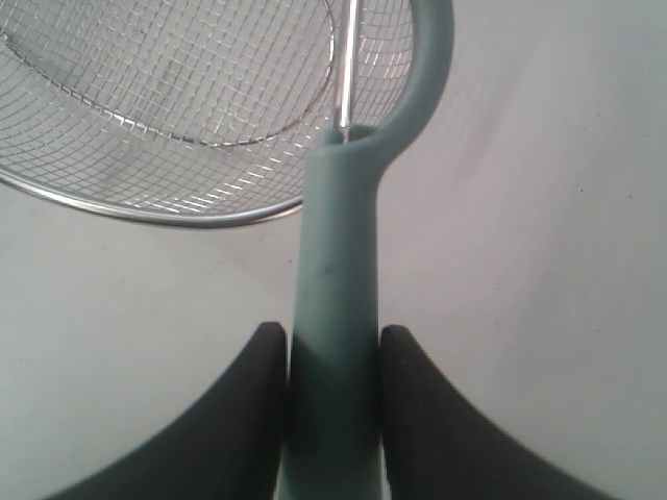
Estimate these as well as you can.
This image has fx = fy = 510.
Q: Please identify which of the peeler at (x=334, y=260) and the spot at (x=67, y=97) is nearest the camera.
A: the peeler at (x=334, y=260)
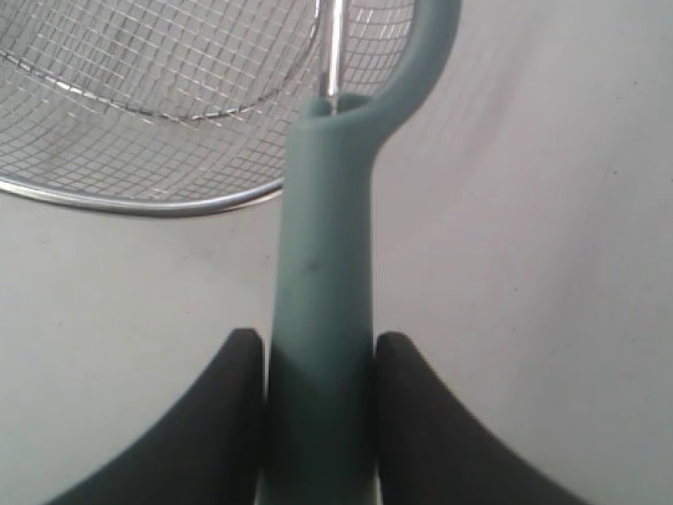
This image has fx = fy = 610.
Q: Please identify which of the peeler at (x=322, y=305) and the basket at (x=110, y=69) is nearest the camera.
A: the peeler
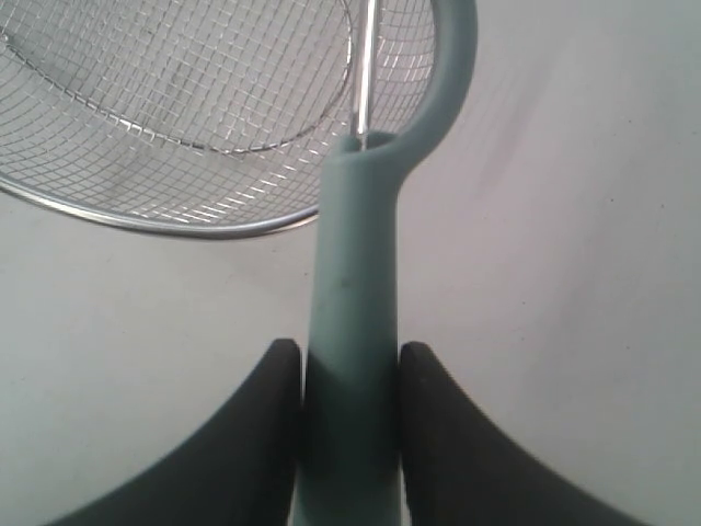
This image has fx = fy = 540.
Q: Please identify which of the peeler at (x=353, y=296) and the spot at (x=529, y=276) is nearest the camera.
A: the peeler at (x=353, y=296)
